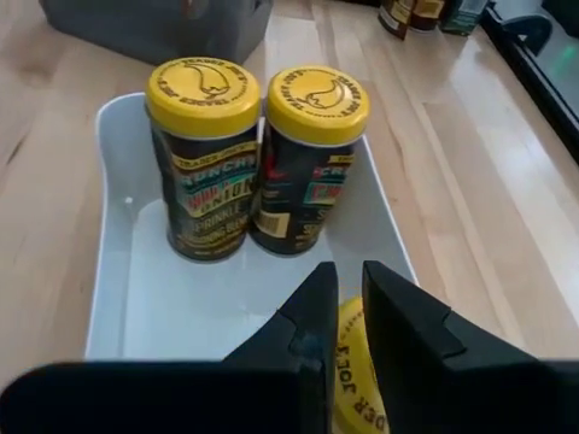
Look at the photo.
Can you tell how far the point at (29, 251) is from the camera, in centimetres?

23.6 cm

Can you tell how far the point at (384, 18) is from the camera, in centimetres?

47.0 cm

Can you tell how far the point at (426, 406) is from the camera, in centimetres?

6.2 cm

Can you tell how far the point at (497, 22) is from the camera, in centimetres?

49.3 cm

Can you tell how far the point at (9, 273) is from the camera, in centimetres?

22.6 cm

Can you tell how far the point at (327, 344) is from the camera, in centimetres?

7.2 cm

